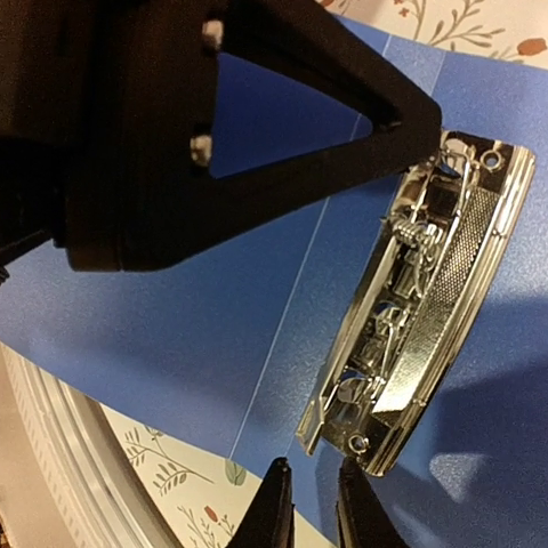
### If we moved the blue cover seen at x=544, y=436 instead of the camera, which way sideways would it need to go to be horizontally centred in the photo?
left

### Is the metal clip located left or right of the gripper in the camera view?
right

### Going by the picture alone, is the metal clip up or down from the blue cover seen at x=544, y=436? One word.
up

